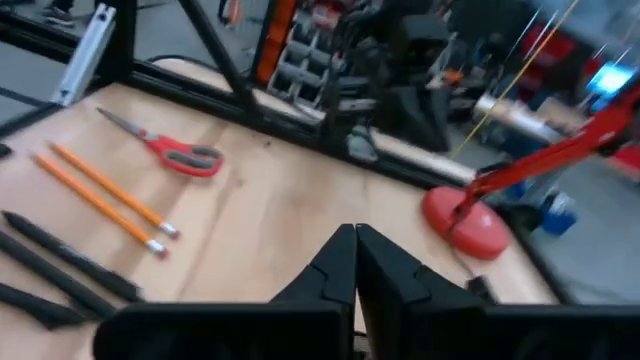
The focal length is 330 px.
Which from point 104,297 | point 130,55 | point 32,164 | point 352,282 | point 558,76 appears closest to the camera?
point 352,282

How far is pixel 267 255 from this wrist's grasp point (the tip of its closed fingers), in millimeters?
248

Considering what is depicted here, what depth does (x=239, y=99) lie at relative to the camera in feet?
1.716

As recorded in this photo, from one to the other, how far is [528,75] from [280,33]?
96.92 inches

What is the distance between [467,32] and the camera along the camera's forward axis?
10.951ft

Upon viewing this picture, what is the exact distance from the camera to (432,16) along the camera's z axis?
348 mm

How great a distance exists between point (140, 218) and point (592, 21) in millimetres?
4879

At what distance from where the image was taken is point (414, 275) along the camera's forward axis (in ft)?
0.222

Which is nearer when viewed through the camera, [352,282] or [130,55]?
[352,282]

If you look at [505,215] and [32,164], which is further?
[505,215]

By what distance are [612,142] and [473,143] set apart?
141.47 inches

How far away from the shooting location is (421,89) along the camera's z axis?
35.6 cm

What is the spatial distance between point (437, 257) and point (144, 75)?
522 mm

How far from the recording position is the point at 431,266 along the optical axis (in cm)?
42.5

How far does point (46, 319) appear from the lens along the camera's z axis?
0.219m

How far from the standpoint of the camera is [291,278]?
32.8cm

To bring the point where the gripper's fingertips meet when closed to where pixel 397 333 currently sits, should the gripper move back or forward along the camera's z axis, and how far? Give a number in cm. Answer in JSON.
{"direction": "back", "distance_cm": 4.8}

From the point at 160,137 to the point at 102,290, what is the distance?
23.0cm

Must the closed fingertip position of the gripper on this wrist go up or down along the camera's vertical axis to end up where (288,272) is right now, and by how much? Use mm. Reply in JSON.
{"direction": "down", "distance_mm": 75}

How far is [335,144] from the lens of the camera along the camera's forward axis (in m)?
0.561

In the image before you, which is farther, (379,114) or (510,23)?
(510,23)

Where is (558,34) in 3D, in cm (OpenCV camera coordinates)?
(246.9, -152.4, 334.8)

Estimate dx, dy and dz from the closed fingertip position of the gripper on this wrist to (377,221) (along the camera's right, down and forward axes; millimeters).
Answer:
(69, 39, 353)

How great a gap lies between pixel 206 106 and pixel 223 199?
212mm

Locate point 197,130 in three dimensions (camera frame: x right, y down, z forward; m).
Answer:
(-0.183, -0.074, 0.479)

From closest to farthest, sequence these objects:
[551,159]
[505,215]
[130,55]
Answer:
[551,159] < [130,55] < [505,215]

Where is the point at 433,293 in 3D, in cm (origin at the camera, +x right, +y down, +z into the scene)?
(2.1, 2.1, 6.0)
